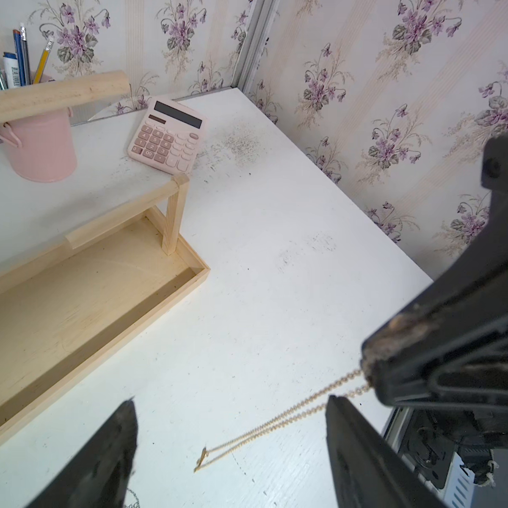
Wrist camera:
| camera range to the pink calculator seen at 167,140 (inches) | 21.8 |
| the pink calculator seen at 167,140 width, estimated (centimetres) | 12.1 |
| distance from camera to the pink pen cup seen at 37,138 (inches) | 15.3 |
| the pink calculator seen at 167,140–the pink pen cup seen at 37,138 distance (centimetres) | 22.3 |
